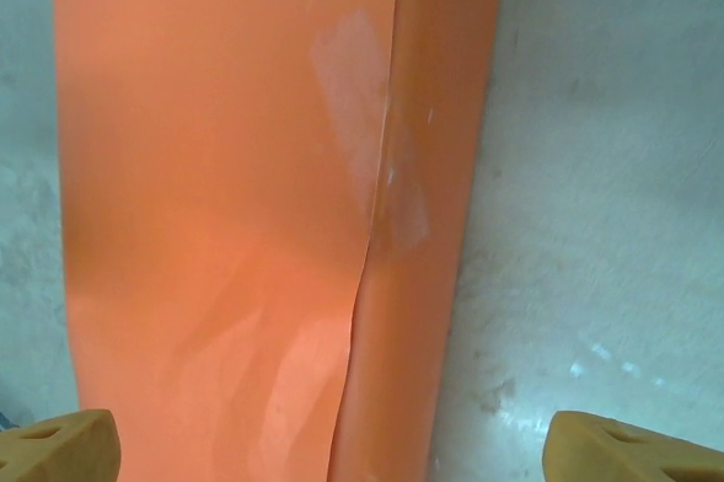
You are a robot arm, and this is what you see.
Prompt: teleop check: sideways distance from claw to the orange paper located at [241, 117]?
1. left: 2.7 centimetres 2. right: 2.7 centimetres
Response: 1

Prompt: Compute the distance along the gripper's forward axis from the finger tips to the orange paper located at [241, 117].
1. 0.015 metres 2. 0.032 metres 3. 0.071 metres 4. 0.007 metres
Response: 3

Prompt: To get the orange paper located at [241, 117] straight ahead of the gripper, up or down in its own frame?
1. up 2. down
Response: 1

